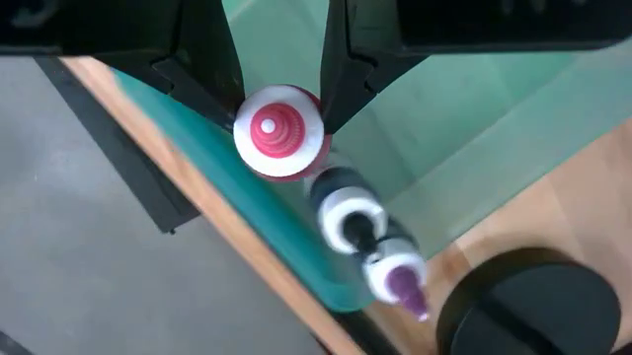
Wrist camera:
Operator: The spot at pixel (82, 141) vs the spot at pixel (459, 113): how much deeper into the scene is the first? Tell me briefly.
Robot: Something like 77.7 cm.
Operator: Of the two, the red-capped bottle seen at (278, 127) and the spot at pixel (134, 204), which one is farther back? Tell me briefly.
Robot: The spot at pixel (134, 204) is the more distant one.
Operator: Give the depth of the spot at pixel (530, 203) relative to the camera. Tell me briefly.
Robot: 26.1 cm or so.
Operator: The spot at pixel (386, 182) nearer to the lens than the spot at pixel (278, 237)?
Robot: No.
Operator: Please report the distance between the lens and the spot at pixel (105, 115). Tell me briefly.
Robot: 51.6 cm or so.
